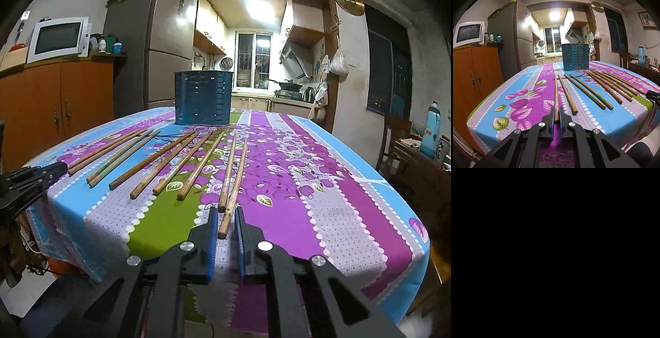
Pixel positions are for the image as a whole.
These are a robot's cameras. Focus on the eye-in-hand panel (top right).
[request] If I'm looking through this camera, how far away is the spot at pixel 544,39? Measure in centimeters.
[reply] 320.1
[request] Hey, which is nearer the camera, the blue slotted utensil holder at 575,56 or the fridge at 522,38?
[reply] blue slotted utensil holder
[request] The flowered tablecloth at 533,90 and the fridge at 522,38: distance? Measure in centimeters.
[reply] 98.8
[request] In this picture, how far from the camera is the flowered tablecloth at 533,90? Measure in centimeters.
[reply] 22.5
